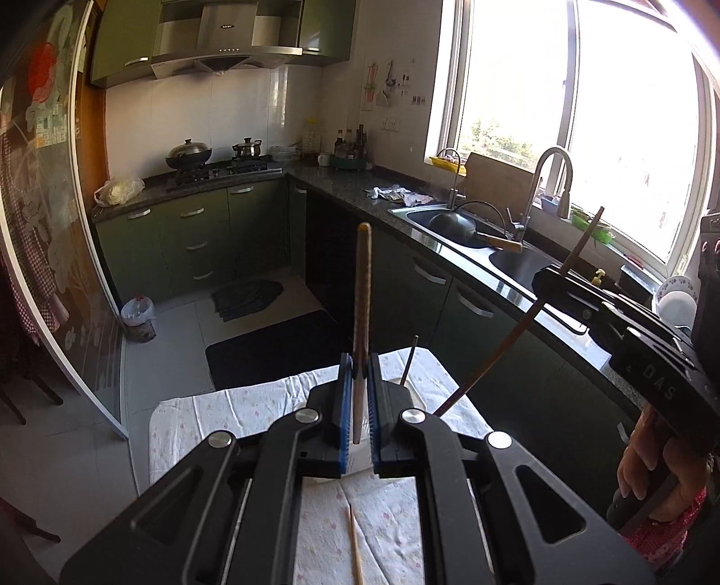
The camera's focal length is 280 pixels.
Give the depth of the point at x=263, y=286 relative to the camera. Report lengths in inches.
It's 74.1 in away.
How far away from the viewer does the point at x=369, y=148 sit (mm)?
1706 mm from the camera.
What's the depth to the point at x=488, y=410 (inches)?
Depth: 30.2 in.
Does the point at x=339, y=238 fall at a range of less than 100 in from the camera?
yep
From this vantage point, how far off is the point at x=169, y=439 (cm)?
Roughly 34.1 cm.
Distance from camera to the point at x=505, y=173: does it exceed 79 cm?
yep
